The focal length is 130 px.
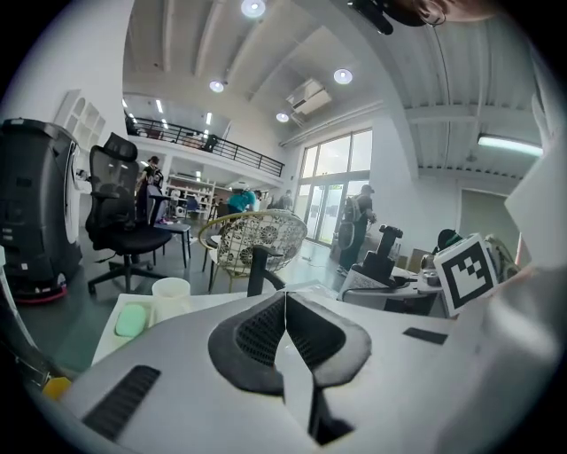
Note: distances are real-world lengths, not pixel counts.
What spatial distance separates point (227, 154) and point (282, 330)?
6211 millimetres

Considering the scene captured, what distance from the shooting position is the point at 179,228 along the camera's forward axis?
1.20m

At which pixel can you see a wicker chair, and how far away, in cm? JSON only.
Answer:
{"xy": [252, 237], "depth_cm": 47.8}

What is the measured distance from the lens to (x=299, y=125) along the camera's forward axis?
16.589ft

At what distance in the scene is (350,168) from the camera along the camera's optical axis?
4.17 m

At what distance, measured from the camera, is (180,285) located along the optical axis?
0.24 metres

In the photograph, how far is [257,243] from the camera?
0.50 m

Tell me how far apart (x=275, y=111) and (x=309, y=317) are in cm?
684.6

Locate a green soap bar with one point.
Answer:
(131, 318)

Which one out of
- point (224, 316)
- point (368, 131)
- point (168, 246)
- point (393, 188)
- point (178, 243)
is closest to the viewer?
point (224, 316)

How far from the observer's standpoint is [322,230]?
4.92 meters

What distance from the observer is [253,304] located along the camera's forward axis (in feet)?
0.26

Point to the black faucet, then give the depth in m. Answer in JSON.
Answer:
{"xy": [258, 267], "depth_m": 0.327}

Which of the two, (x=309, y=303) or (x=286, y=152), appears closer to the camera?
(x=309, y=303)

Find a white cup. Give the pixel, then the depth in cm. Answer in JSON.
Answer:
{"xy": [171, 290], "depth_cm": 21.3}

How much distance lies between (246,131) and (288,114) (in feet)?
6.30

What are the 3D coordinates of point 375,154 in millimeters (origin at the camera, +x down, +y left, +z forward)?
(-2086, -2604, 3165)

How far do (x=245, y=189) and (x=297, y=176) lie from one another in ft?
11.96

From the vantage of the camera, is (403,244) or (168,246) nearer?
(168,246)

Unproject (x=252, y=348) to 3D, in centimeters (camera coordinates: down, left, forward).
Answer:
(7.3, 2.0, 6.2)

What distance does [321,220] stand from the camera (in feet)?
16.53
